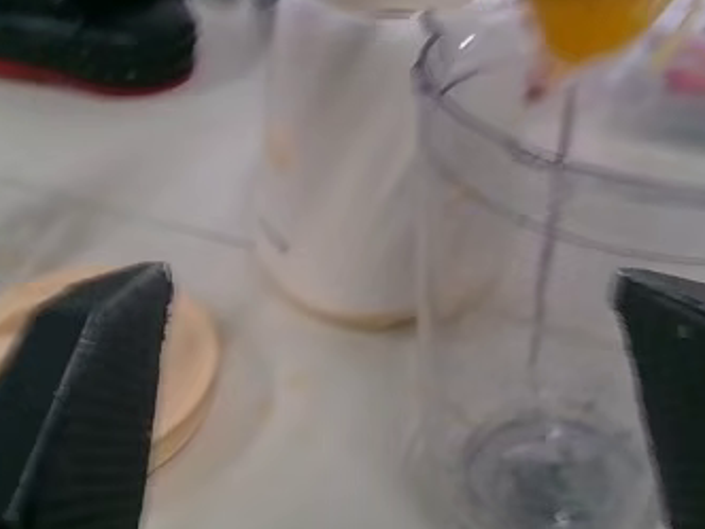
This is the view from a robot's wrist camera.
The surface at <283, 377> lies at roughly 0.39 m from the camera.
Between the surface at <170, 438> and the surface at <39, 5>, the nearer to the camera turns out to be the surface at <170, 438>.
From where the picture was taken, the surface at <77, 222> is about 0.48 m away.
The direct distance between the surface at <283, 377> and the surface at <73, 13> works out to 0.38 m.
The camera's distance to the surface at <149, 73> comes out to 0.63 m.
